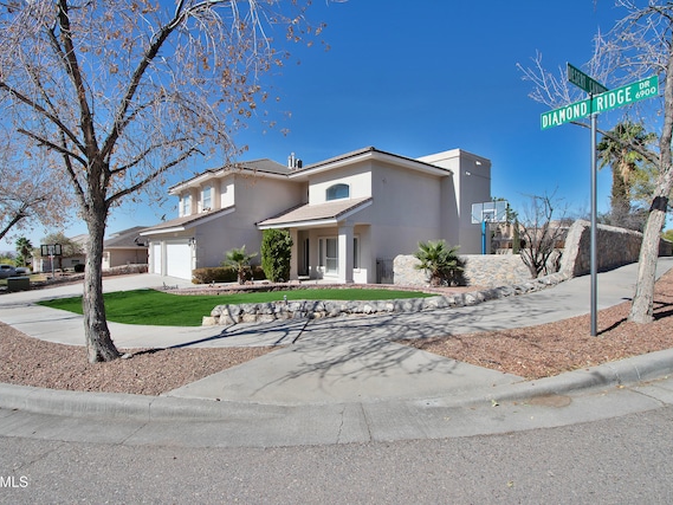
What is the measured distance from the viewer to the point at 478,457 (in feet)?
9.62

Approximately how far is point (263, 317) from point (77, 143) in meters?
4.89

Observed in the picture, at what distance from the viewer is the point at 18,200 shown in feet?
34.6

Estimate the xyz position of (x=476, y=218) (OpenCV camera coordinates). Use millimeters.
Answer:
(7526, -1858, 20287)

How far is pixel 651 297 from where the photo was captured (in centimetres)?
629

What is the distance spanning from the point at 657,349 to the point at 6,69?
9.21 meters

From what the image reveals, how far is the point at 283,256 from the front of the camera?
56.9 ft

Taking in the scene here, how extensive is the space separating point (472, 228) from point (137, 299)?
57.9ft

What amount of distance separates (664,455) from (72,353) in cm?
731

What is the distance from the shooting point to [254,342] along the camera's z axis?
6.26 m

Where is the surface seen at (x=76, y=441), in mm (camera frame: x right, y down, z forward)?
(-2362, 1716, 3276)

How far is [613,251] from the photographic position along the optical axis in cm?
1674

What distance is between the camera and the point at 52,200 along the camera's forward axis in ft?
35.7

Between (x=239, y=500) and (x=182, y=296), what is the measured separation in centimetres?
1217

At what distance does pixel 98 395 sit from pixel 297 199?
19.2 m

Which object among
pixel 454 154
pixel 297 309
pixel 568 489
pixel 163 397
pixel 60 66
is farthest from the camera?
pixel 454 154

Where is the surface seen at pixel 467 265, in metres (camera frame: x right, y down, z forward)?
(5.22, 0.52, 14.96)

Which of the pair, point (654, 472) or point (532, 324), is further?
point (532, 324)

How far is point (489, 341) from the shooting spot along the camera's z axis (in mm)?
5859

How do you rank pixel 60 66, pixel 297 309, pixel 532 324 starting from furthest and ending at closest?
pixel 297 309 → pixel 532 324 → pixel 60 66

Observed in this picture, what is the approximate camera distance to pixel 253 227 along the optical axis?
20.5 meters

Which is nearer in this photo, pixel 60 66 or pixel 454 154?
pixel 60 66

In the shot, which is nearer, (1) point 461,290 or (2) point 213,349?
(2) point 213,349
